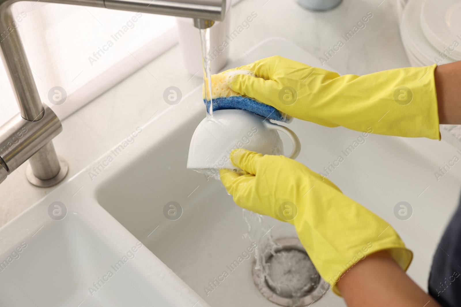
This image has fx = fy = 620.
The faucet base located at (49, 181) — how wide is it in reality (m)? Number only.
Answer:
0.052
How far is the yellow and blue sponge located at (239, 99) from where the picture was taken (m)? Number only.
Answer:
0.711
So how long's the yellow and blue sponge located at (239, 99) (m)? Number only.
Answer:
0.108
